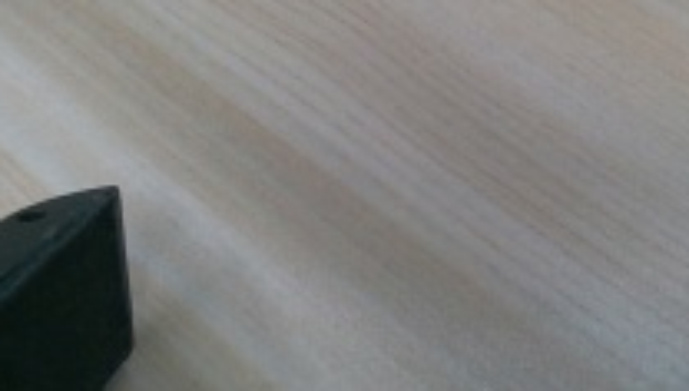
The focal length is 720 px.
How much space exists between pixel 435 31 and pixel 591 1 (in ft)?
0.091

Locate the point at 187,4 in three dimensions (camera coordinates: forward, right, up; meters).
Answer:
(0.128, -0.028, 0.034)

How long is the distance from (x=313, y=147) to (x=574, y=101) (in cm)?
4.3

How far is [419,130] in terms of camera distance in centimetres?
11.4

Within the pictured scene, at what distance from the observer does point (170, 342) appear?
105mm

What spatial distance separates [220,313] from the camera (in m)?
0.106

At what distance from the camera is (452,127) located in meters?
0.114

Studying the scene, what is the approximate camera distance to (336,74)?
120mm

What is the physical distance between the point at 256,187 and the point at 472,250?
0.034 metres

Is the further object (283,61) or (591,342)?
(283,61)

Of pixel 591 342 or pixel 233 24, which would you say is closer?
pixel 591 342

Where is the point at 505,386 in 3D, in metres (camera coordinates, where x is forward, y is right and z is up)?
(0.097, 0.022, -0.026)

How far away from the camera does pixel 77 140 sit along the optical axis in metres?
0.120

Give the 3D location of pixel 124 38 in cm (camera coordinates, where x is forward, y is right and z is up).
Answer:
(12.7, -3.8, 2.7)

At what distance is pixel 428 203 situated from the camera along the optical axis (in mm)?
109

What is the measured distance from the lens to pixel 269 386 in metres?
0.101

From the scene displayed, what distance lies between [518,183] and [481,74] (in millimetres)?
20

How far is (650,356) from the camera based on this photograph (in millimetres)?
97

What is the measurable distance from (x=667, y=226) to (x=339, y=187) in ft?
0.163

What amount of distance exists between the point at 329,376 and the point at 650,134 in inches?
2.42

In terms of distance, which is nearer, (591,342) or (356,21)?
(591,342)
